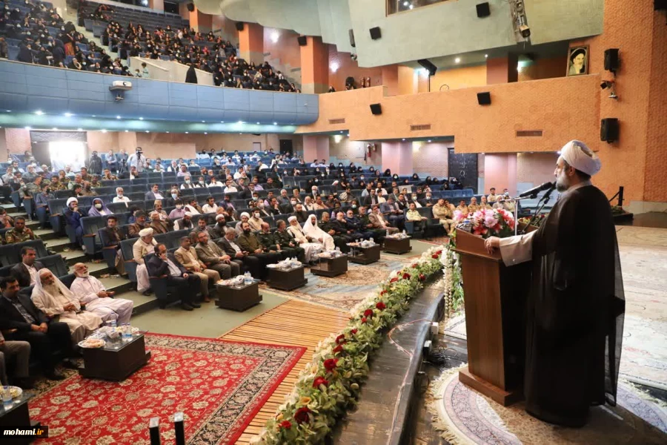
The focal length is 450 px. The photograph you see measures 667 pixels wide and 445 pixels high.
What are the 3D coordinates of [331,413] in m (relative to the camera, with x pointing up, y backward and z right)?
(-1.06, -2.48, -0.01)

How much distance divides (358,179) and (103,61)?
31.0ft

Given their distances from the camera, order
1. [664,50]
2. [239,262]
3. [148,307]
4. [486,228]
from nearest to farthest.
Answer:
[486,228], [148,307], [239,262], [664,50]

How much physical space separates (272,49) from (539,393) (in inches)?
1014

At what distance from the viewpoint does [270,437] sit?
2.21 m

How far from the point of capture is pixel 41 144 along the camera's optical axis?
17.0 metres

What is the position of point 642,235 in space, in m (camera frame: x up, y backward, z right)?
(-0.19, -6.68, 4.60)

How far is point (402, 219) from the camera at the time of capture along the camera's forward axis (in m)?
11.8

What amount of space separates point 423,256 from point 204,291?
3.26m

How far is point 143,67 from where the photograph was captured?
54.7ft

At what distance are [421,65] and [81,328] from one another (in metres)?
15.9

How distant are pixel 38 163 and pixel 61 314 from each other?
12803mm

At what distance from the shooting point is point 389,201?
490 inches

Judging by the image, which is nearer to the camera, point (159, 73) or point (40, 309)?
point (40, 309)

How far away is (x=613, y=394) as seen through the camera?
2332mm

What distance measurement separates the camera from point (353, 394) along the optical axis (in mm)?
2760

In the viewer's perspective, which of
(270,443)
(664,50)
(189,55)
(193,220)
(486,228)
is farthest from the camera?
(189,55)

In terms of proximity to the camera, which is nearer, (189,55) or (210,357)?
(210,357)

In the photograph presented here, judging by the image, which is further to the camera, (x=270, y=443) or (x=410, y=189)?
(x=410, y=189)

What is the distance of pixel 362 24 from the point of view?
55.5 feet

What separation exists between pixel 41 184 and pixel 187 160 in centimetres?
850

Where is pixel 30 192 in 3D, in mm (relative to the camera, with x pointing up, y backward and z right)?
(627, -9359, -6335)

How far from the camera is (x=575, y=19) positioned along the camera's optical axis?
1224 cm
